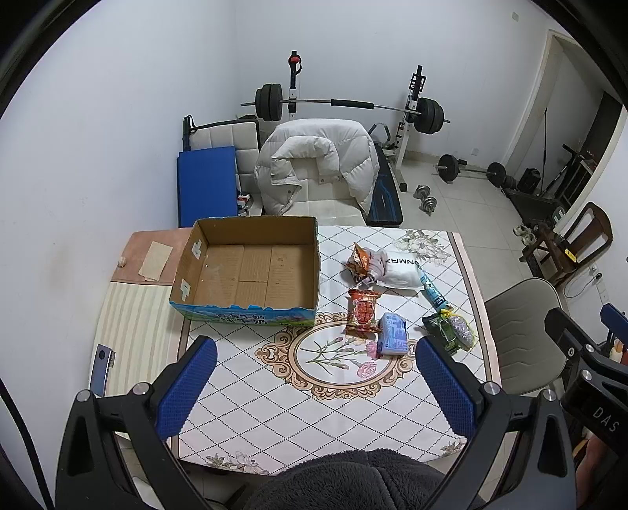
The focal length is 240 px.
Question: Which is the closer of the two, the open brown cardboard box at (251, 270) or the patterned tablecloth-covered table at (274, 396)?
Answer: patterned tablecloth-covered table

Question: Check whether the distance from the camera to pixel (199, 347) exceeds 8.4in. Yes or no?
Answer: no

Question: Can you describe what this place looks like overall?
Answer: It is a white-walled room with a tiled floor, where a table with a patterned cloth holds an open box and several packaged items. Behind the table are chairs, one with a puffy white jacket over it, and weightlifting equipment including a barbell on a rack. Dark gripper arms with blue pads reach in from the bottom of the view.

Question: Compute the depth of pixel (363, 334) in camera coordinates. (in inches) Digits only.
Answer: 21.5

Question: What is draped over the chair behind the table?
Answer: A puffy white jacket is draped over the chair.

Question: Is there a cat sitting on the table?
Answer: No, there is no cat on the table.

